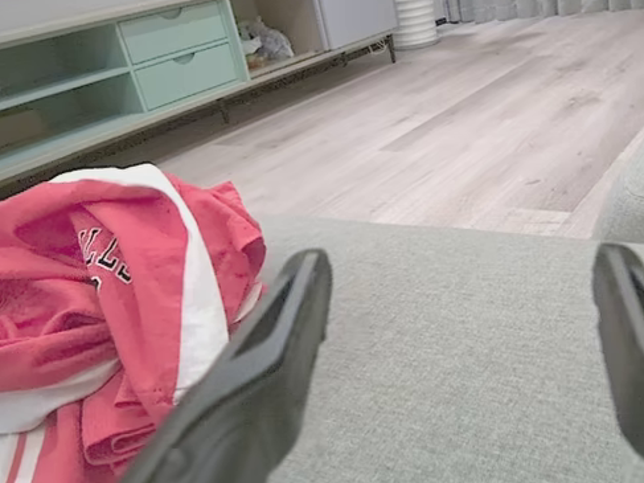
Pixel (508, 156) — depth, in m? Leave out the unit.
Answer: 1.637
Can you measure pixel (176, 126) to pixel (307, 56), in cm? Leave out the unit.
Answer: 60.0
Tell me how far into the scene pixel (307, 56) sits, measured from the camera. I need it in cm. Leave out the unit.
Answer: 274.6
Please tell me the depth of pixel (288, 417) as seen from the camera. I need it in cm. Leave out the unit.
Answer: 8.7
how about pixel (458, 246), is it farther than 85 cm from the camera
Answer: nope
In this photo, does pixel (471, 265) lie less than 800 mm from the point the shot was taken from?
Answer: yep
